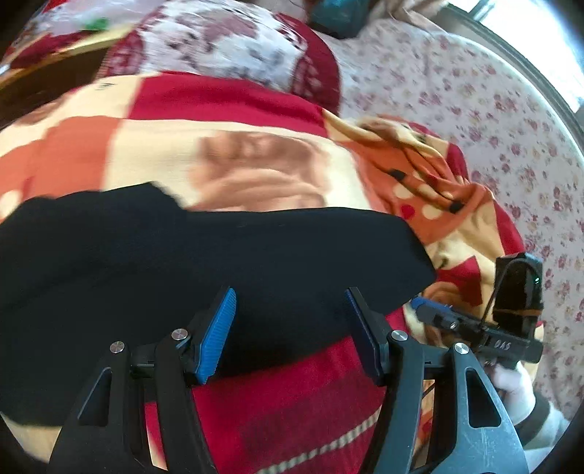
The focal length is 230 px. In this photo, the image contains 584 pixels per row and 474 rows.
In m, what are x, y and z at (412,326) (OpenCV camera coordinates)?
(0.163, 0.117, 0.248)

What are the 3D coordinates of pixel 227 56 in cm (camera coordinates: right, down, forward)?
(-11.1, -33.1, 29.7)

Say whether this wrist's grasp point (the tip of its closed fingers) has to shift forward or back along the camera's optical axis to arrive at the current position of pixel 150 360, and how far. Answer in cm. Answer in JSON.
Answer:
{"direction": "back", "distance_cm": 6.6}

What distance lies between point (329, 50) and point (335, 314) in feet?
1.95

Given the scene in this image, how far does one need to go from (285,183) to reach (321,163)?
73 mm

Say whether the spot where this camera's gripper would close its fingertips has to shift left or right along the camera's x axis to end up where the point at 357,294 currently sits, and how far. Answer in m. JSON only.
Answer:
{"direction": "right", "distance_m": 0.035}

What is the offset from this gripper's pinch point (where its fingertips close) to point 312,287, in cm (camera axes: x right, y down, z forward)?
(1.9, 0.5, 4.5)

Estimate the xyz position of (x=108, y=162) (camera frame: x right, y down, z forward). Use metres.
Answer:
(-0.158, -0.066, 0.141)

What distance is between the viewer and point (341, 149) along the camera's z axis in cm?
32.2

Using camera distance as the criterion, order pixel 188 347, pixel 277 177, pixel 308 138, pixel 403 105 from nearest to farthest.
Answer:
pixel 188 347 < pixel 277 177 < pixel 308 138 < pixel 403 105

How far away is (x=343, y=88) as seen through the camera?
0.45 m

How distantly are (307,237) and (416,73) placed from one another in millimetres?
601

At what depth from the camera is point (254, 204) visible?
209 millimetres

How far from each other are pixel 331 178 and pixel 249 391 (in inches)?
10.05

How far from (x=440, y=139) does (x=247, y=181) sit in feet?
1.23

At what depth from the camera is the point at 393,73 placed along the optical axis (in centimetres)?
44.2

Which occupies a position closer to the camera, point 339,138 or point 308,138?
point 308,138

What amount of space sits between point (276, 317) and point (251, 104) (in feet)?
0.94

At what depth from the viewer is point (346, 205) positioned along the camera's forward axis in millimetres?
275

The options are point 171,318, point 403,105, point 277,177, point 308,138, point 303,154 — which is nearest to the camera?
point 171,318

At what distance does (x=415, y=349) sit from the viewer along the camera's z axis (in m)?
0.07

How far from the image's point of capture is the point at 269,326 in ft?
0.49

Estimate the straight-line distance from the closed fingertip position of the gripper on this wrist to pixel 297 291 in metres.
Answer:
0.04

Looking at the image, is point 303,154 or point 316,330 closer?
point 316,330

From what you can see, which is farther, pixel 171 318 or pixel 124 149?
pixel 124 149

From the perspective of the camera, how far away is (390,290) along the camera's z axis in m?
0.21

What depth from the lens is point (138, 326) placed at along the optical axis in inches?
4.24
